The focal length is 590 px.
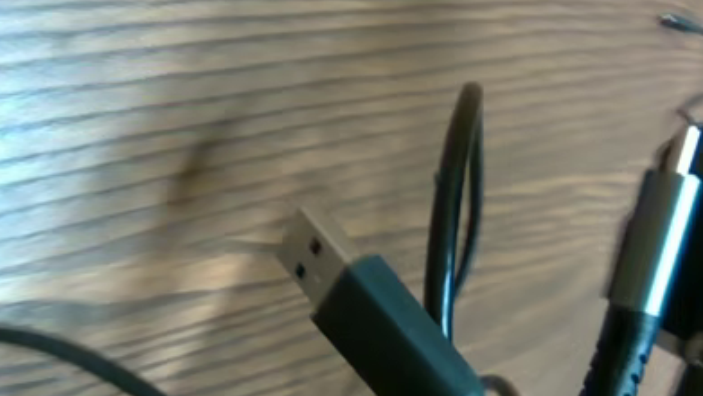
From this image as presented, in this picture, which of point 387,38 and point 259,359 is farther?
point 387,38

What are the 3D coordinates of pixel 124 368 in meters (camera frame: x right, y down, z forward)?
(-0.062, 0.047, 0.152)

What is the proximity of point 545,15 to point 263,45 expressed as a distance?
8.31 inches

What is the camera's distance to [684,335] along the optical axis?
156 mm

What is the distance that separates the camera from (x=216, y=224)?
176 millimetres

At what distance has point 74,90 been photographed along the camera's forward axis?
5.70 inches

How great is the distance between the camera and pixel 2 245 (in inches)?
5.12

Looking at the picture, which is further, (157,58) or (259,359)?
(259,359)

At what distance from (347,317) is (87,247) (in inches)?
3.29

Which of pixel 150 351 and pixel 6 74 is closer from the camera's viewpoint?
pixel 6 74

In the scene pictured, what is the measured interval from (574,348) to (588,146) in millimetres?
125

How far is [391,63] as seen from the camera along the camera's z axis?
0.793 feet

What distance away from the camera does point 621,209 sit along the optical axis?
0.427 m

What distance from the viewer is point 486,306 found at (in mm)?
294

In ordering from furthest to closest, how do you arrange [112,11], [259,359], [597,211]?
[597,211] > [259,359] > [112,11]

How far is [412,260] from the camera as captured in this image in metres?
0.249

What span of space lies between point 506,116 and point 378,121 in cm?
10.1

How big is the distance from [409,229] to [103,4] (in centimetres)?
14.6

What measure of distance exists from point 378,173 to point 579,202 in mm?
192

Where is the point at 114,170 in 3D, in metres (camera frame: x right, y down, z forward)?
(-0.064, -0.008, 0.152)

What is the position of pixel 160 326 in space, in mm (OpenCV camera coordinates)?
(-55, 37, 161)

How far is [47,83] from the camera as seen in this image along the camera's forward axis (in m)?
0.140

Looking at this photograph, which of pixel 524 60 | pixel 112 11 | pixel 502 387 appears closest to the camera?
pixel 112 11
